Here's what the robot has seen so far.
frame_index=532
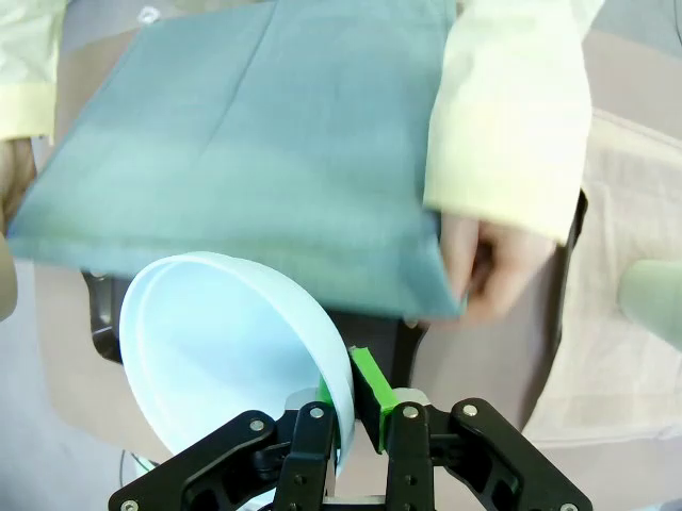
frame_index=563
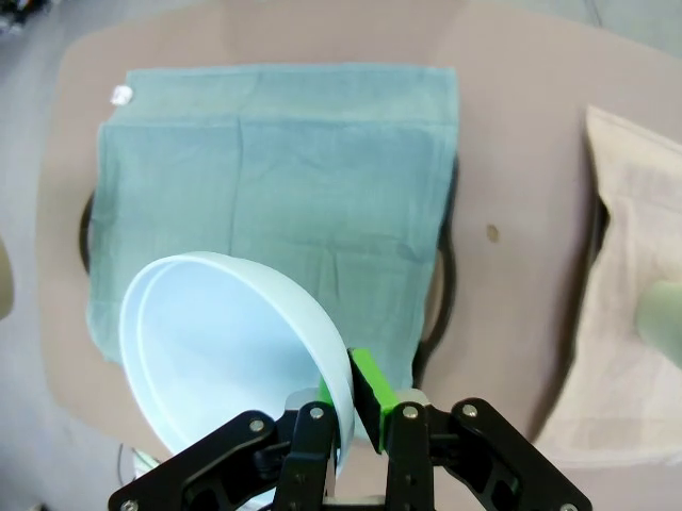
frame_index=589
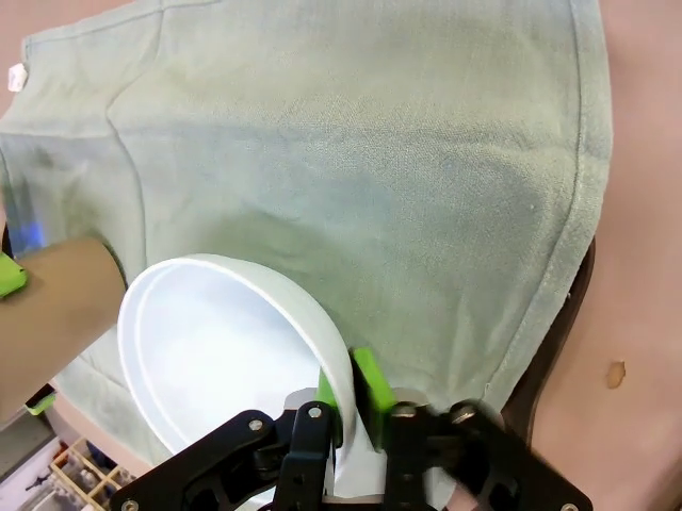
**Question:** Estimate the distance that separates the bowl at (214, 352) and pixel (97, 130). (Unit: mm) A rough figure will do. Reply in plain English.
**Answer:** The distance is about 142 mm.

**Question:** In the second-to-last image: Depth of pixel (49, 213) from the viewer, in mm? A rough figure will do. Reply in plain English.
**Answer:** About 441 mm.

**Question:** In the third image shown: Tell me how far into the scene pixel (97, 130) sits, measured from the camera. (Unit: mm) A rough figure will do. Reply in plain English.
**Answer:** Close to 181 mm.

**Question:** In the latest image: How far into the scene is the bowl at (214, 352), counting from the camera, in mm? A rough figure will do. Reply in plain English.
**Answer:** Close to 173 mm.

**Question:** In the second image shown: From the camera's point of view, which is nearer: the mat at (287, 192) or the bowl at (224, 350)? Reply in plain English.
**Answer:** I'd say the bowl.

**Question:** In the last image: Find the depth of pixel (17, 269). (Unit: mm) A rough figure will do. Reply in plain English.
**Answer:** Depth: 149 mm.

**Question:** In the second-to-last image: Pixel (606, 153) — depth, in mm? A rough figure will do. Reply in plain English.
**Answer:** 287 mm from the camera.

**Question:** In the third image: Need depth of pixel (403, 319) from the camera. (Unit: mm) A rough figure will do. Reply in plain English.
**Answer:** It's 158 mm away.

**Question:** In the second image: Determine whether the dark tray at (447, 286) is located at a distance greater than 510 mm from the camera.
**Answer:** nope

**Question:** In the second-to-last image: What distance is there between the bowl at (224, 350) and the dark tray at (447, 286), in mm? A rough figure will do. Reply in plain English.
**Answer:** Just about 231 mm.

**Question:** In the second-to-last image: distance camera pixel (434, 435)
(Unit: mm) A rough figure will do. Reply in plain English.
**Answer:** I'd say 100 mm.

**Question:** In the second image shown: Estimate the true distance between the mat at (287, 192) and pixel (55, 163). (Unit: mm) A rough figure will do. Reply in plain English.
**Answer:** Looks like 367 mm.

